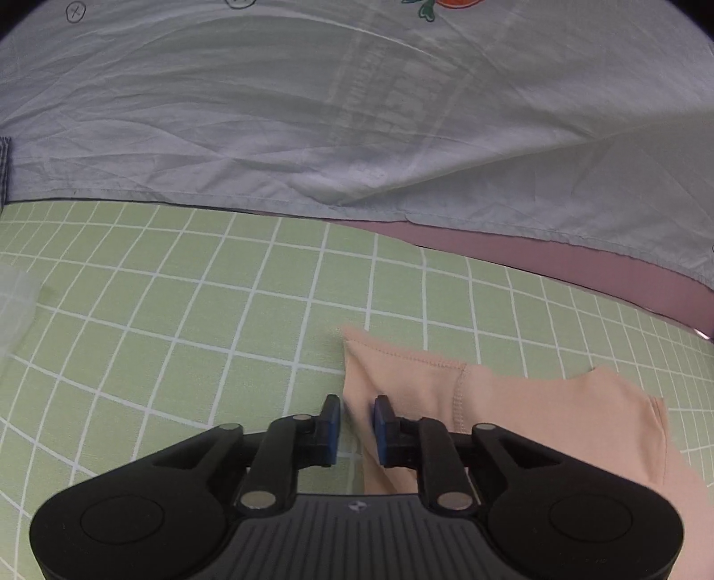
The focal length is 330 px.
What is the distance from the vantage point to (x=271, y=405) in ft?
0.55

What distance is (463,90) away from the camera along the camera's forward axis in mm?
171

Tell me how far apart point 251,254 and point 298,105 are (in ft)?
0.38

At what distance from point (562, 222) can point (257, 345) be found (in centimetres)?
26.8

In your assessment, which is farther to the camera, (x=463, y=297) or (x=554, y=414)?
(x=463, y=297)

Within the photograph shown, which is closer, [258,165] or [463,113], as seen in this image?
[463,113]

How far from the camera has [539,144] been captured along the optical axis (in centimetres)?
19.1

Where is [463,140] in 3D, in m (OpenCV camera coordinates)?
(0.077, -0.129, 0.202)

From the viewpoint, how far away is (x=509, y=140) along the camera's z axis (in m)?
0.19

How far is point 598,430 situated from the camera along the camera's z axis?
184 mm

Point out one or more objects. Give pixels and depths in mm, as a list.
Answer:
- peach shirt (513,415): 180 mm
- white-gridded green mat (179,321): 186 mm

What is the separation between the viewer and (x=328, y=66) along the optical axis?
17.1 centimetres

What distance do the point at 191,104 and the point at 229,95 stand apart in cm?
3.7

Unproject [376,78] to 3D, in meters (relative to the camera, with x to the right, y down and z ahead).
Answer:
(0.013, -0.160, 0.175)

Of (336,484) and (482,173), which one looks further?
(482,173)

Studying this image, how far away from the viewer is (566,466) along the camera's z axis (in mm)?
63

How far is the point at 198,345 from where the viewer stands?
18.0 cm
